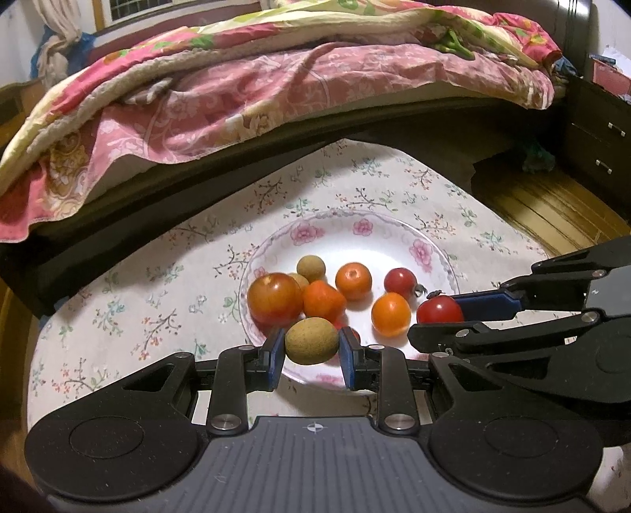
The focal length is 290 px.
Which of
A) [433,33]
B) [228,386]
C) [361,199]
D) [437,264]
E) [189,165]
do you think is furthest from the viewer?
[433,33]

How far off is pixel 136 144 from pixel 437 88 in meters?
0.481

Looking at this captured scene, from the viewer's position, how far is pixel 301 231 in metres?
0.290

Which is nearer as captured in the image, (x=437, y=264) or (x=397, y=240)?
(x=437, y=264)

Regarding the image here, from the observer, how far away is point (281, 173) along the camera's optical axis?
0.369 m

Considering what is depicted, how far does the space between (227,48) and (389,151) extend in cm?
28.0

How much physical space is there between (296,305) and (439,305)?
0.106 meters

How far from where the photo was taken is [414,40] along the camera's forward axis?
44.6 cm

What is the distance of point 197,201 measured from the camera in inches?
13.09

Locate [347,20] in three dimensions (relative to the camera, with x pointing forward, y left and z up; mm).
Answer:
(354, -52, 402)

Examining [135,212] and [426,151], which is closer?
[135,212]

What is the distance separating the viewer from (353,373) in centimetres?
10.3

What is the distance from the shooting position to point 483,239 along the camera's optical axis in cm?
30.6

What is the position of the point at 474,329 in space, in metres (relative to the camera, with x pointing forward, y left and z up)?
(0.125, -0.076, -0.030)

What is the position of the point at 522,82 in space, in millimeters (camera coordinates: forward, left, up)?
(538, -570, 506)

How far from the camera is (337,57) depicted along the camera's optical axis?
34.6cm

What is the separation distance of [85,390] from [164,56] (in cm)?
36.3

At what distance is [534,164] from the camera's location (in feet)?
3.085

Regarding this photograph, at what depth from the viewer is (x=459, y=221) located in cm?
32.6

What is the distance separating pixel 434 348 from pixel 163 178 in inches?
12.93

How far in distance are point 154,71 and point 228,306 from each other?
10.74 inches

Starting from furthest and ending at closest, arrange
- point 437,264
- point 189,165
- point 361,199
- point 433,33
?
1. point 433,33
2. point 361,199
3. point 189,165
4. point 437,264

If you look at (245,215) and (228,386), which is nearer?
(228,386)
